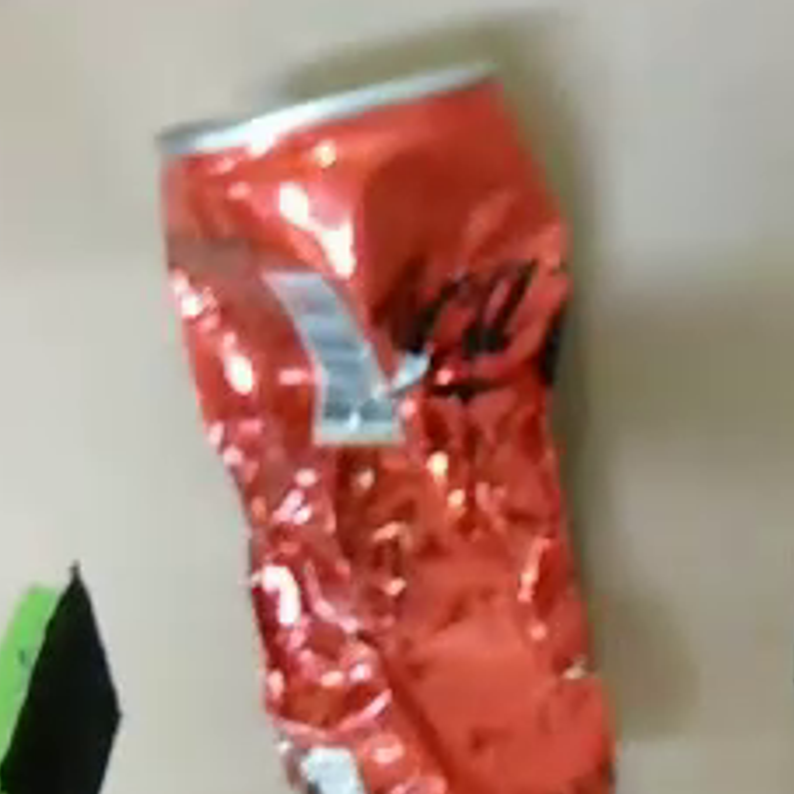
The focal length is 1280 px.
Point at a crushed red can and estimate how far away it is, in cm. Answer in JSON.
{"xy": [369, 239], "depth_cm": 16.5}
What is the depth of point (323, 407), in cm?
17.6
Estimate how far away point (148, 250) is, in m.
0.226
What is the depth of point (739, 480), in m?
0.201
